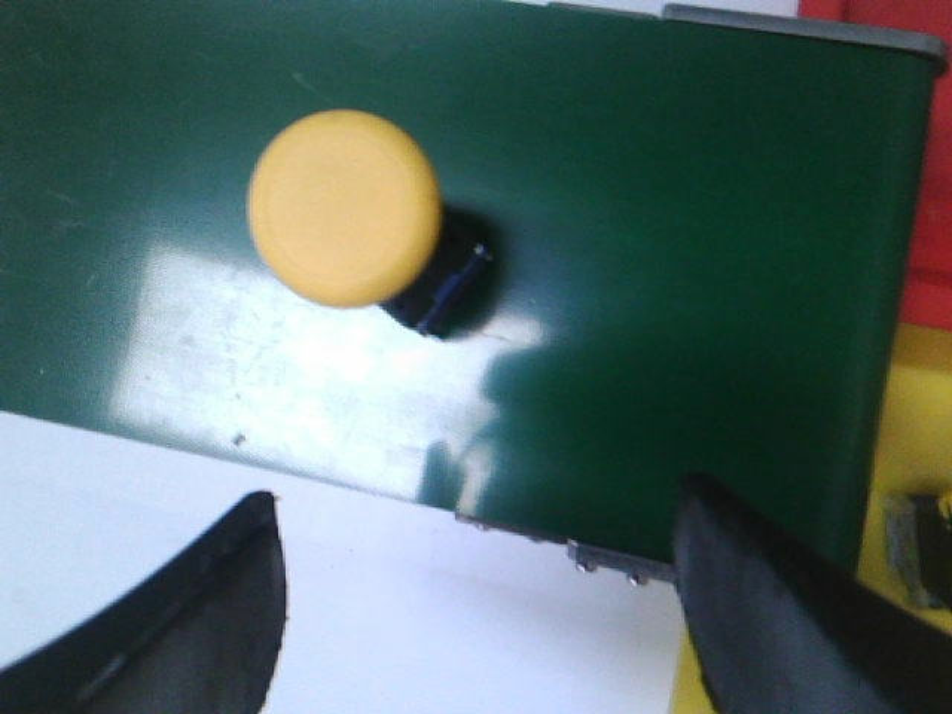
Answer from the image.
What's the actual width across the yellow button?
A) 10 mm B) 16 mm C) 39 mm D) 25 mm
C) 39 mm
